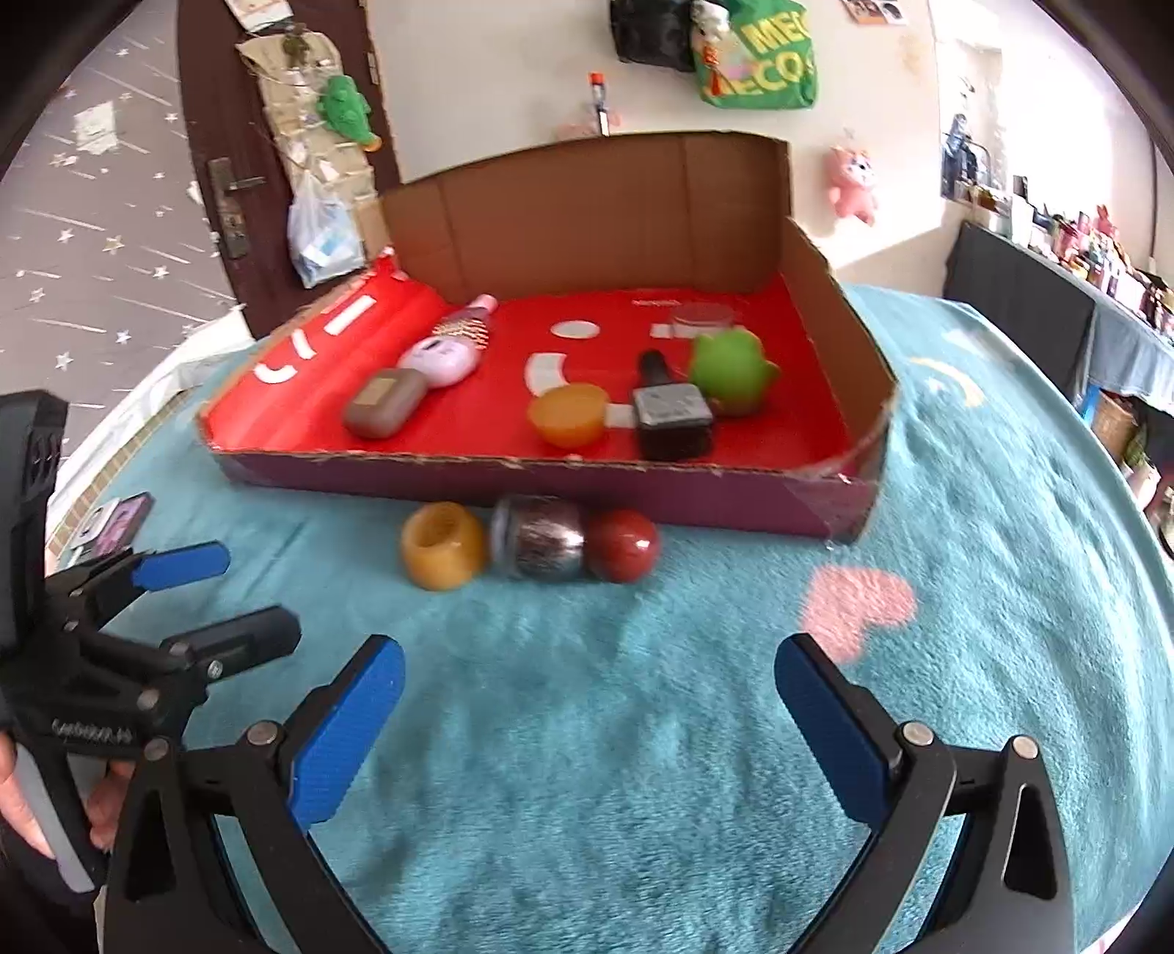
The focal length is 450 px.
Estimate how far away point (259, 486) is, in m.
0.238
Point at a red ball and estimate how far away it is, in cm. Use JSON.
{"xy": [621, 538], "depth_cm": 14.8}
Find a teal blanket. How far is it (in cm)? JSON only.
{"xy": [588, 770], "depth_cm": 11.5}
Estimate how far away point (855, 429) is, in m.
0.145
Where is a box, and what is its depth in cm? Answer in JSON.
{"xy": [613, 233], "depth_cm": 31.6}
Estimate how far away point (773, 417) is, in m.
0.205
